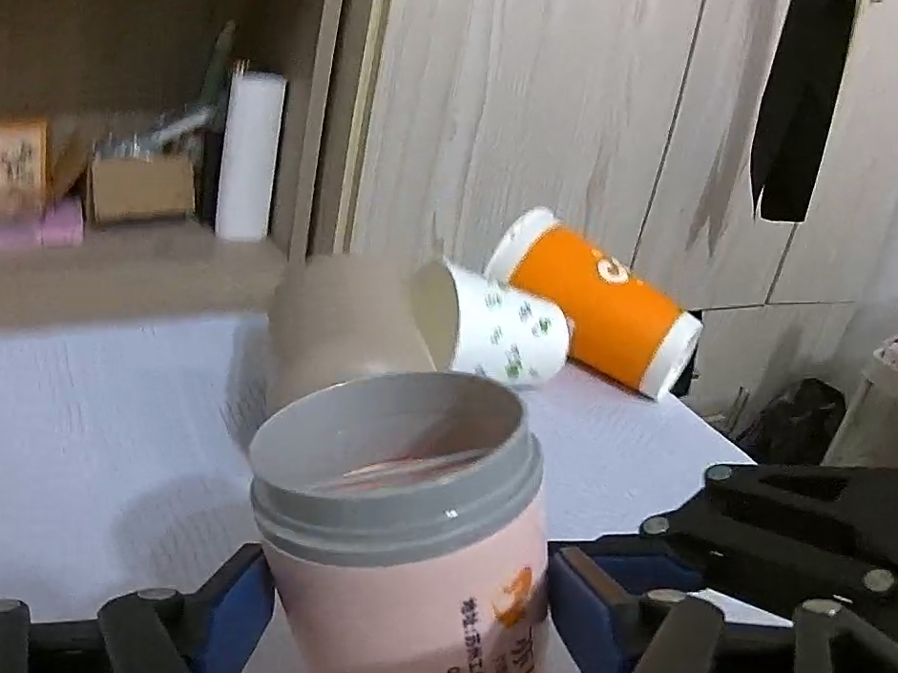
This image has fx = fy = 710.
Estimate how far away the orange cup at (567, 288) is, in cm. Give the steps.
Actual size ~ 14.4 cm
Edge pixels: (501, 239), (681, 372)
Size in pixels = sqrt((681 - 501)**2 + (372 - 239)**2) = 224 px
Distance = focal length * actual size / size in pixels = 710 * 14.4 / 224 = 45.6 cm
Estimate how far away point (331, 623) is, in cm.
12.7
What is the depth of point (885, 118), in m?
0.975
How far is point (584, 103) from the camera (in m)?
0.697
